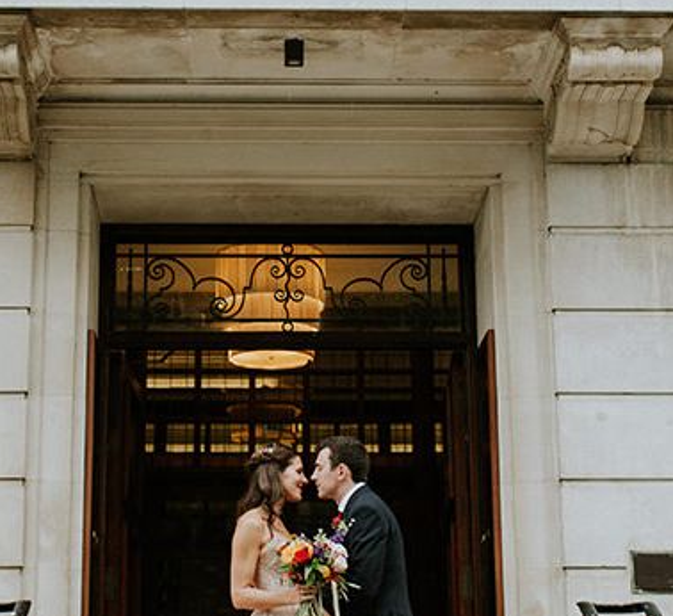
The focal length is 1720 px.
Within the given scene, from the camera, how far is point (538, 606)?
29.0 ft

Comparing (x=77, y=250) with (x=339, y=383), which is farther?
(x=339, y=383)

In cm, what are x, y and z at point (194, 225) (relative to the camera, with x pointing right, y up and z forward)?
(-83, 48, 1016)

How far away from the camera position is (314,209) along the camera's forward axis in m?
9.98

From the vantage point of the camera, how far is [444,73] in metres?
9.29

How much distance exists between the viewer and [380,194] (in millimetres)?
9740

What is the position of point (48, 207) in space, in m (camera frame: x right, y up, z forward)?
(-1.56, 0.54, 9.46)

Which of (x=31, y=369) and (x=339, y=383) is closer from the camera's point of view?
(x=31, y=369)

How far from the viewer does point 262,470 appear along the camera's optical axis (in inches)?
335

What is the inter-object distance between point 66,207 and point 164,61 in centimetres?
99

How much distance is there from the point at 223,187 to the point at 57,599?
8.02 feet

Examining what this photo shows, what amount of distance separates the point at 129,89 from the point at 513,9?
223 centimetres

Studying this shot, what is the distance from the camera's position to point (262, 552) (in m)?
8.33

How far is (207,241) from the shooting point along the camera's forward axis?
33.4 feet

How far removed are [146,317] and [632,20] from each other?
3.32 m

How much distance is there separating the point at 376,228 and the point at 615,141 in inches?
63.9

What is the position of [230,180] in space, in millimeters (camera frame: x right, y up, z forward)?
(-586, 706, 9632)

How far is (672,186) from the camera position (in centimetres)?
943

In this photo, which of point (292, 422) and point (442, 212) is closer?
point (442, 212)

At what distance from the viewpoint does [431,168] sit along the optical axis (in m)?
9.61

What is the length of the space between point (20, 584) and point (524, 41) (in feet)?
12.5
